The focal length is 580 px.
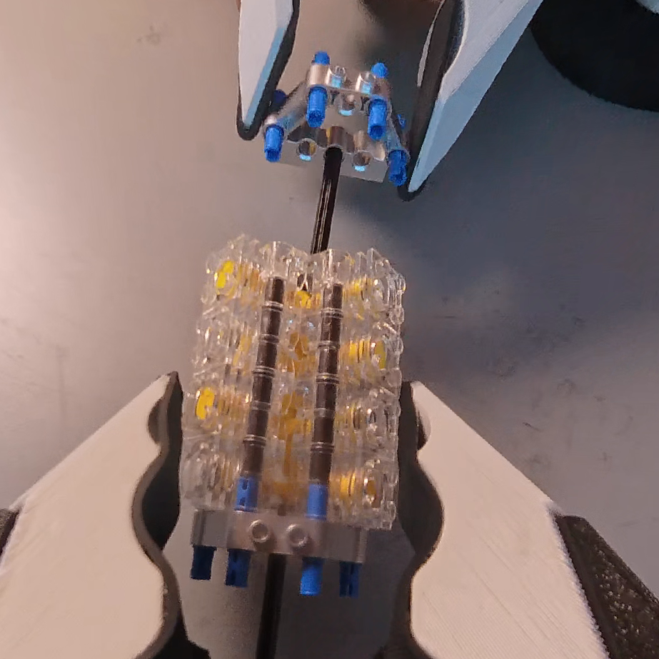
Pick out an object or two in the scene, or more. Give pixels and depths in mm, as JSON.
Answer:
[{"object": "thin black rod", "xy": [323, 213], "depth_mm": 177}]

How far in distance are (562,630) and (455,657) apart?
0.015 metres

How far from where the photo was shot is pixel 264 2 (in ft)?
0.556

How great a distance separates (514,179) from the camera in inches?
10.18

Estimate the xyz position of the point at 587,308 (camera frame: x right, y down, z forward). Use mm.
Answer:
(97, -5, 229)

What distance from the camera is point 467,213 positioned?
0.800 ft

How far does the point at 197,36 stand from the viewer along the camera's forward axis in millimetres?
270

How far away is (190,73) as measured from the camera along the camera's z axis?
0.843ft

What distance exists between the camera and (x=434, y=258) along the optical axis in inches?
8.97

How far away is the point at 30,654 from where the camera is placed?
6.1 cm

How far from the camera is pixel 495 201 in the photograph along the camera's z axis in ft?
0.819

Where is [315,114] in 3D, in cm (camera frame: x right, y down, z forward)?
(-0.4, -5.2, 16.2)
